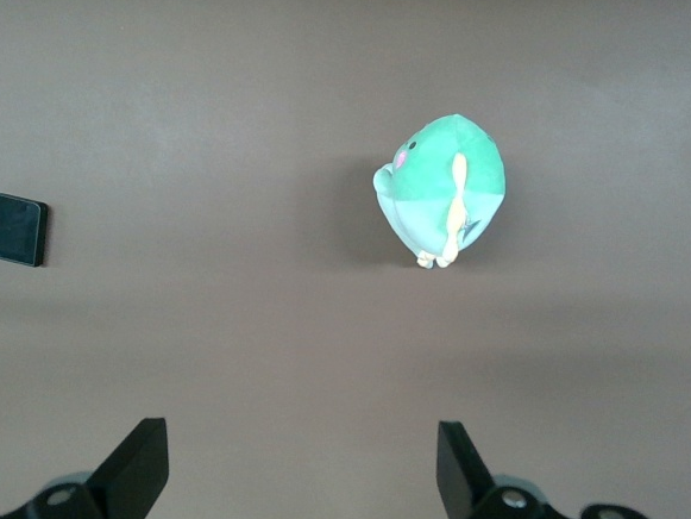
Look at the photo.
please estimate depth for the surface at [649, 150]
I need it in cm. Digits only.
=> 56.2
Taking depth into account, what's the distance between the surface at [125, 43] and the surface at [649, 150], in cm? Digits only.
=> 65.7
What's the straight distance from the surface at [664, 213] over to the surface at [99, 489], in cm? Digits only.
=> 65.6
